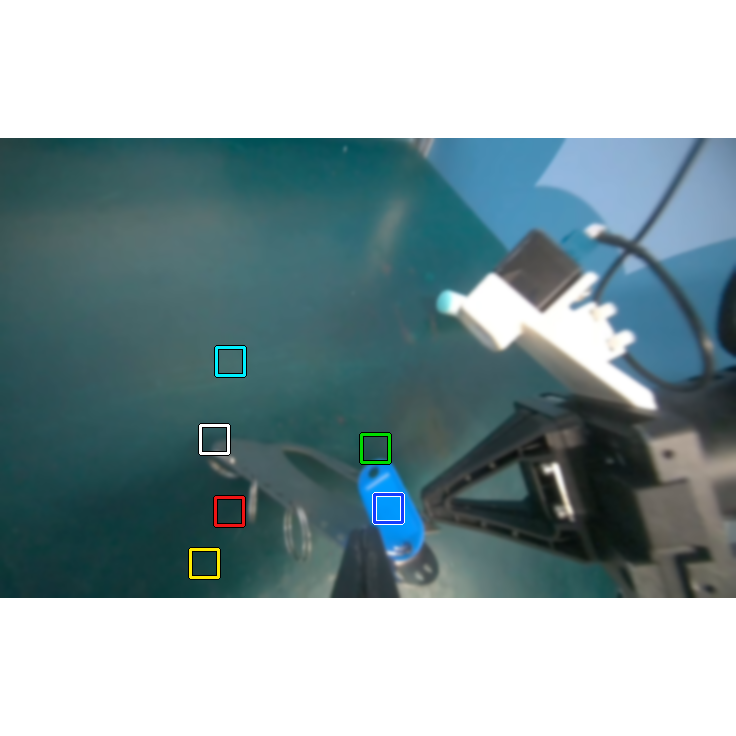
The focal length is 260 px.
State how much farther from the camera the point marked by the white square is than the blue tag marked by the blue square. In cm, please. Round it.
8 cm.
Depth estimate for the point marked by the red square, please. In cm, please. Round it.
18 cm.
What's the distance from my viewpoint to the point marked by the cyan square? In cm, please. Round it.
22 cm.
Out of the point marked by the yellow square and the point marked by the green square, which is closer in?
The point marked by the yellow square.
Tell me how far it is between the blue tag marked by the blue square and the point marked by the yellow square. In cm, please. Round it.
13 cm.
